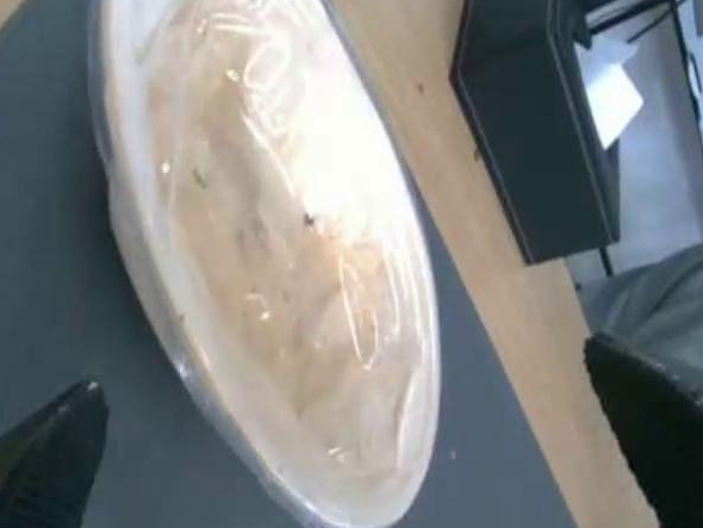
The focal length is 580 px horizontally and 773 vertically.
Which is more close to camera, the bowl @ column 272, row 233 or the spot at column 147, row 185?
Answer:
the spot at column 147, row 185
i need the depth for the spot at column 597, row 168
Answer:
566 mm
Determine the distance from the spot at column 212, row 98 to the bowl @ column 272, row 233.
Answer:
57 mm
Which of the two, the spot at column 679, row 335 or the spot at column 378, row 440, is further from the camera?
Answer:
the spot at column 679, row 335
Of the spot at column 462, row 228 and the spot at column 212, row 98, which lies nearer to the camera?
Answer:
the spot at column 212, row 98
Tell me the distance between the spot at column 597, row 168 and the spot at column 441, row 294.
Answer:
195 mm
